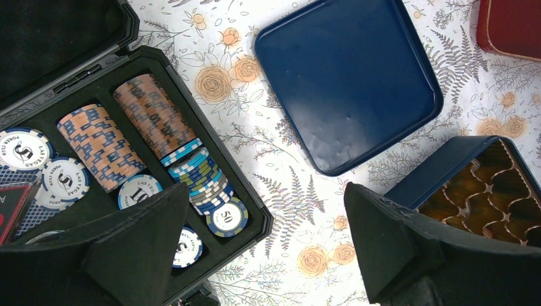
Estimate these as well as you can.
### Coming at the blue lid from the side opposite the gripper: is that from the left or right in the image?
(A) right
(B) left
A

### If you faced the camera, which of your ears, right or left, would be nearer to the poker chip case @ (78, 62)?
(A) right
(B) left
A

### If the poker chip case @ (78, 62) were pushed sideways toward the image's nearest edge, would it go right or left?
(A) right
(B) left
B

